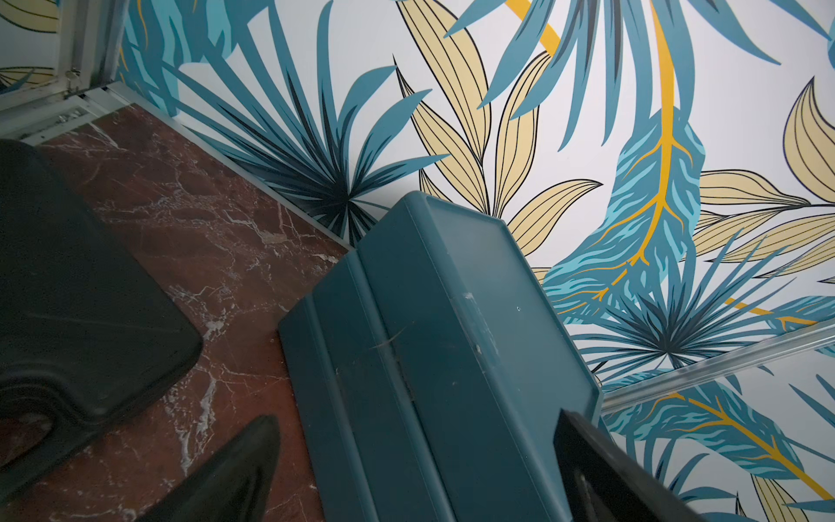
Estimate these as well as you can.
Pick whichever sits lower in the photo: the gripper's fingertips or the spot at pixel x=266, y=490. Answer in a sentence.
The spot at pixel x=266, y=490 is lower in the photo.
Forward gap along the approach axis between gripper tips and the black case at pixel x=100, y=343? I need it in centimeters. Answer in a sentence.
Only counting the approach direction, the black case at pixel x=100, y=343 is forward of the fingertip plane by 7.4 cm.
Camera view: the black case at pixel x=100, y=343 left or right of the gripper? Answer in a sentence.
To reach the black case at pixel x=100, y=343, the hand has to go left.
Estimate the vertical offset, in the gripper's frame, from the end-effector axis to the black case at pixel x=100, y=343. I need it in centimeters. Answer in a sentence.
In gripper coordinates, the vertical correction needed to align with the black case at pixel x=100, y=343 is 3.4 cm down.
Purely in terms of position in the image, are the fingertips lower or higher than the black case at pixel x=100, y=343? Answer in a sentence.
In the image, the fingertips appear lower than the black case at pixel x=100, y=343.
